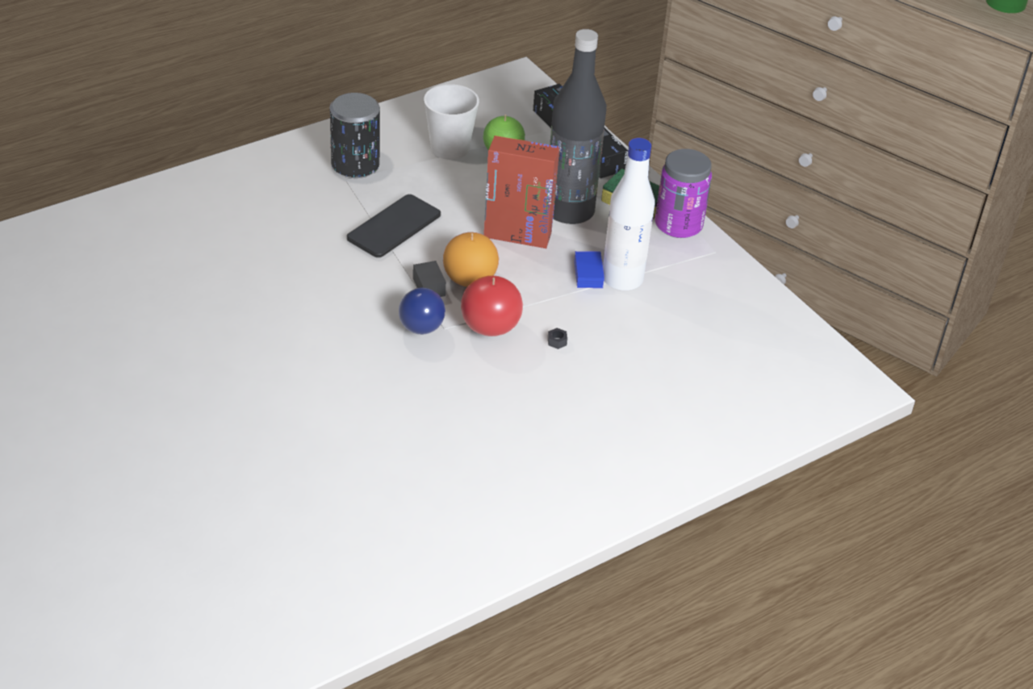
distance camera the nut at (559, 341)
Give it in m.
2.25
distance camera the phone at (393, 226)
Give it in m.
2.42
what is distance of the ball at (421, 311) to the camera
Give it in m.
2.22
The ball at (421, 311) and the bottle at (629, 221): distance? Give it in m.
0.31
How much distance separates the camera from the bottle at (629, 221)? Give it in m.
2.28
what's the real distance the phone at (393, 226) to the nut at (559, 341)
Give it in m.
0.34
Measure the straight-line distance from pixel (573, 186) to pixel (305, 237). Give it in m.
0.39
